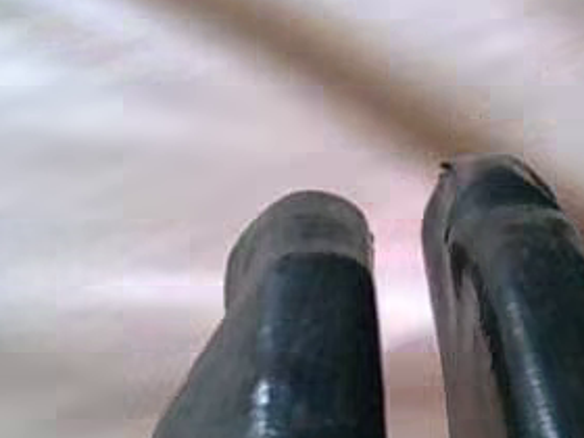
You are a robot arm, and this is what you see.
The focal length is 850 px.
Prompt: Say which is nearer to the lens: the spot at (32,201) or the spot at (539,363).
Response: The spot at (539,363).

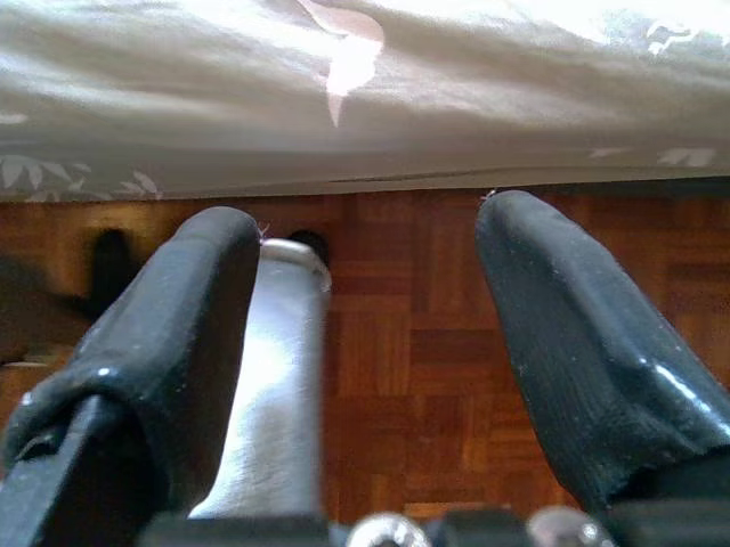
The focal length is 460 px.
Prompt: Say which is nearer to the lens: the spot at (187,73) or the spot at (580,472).
Response: The spot at (580,472).

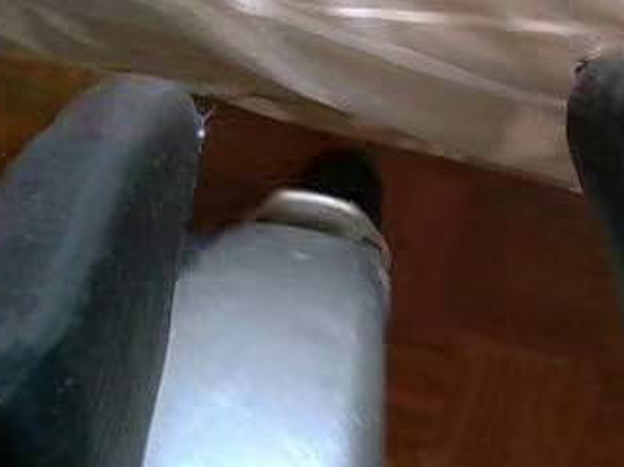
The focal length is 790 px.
Prompt: Say which is nearer to the lens: the spot at (4,137) or the spot at (157,317).
Response: The spot at (157,317).

